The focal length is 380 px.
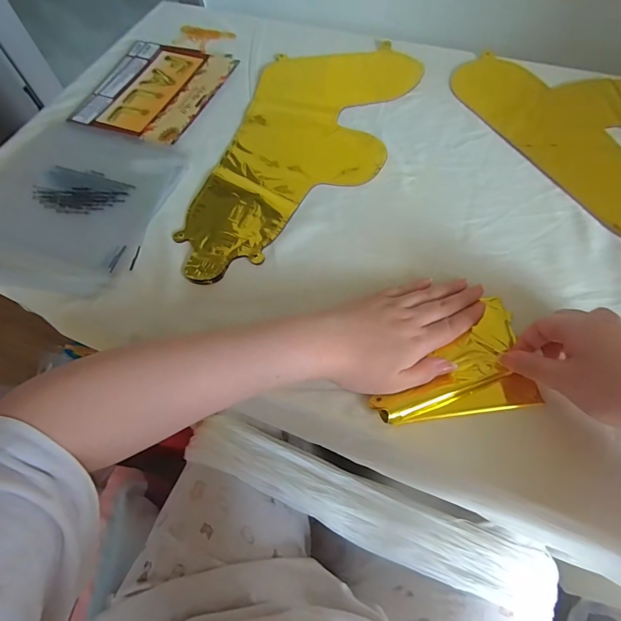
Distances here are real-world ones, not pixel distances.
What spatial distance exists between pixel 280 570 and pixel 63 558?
263 millimetres

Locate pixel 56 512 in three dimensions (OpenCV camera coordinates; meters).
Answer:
(-0.161, 0.129, 0.244)

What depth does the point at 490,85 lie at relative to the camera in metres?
0.514

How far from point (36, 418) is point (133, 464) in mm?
420

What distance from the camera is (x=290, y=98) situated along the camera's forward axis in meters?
0.531

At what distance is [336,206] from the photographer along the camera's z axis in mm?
435

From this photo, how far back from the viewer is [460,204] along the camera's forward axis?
427 mm

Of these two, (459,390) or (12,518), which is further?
(459,390)

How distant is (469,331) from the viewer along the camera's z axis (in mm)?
353

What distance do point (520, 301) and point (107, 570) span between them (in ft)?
2.039

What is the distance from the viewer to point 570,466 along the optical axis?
322 mm

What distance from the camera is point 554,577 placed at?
0.475 meters

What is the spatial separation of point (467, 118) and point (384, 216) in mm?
193

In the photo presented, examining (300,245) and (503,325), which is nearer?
(503,325)

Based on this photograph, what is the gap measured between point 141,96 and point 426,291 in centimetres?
48.3

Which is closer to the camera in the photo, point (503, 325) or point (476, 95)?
point (503, 325)

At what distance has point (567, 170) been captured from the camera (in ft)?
1.456

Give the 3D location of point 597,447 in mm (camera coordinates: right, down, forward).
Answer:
(235, 112, 314)

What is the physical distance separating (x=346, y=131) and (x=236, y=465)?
46.8cm

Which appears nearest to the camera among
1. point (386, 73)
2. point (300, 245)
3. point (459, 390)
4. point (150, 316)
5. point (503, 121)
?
point (459, 390)

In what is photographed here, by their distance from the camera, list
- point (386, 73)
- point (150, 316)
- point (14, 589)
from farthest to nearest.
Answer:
point (386, 73) → point (150, 316) → point (14, 589)

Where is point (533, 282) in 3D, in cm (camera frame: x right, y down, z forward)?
(21.7, -2.7, 37.4)

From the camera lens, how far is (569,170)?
44.3 cm
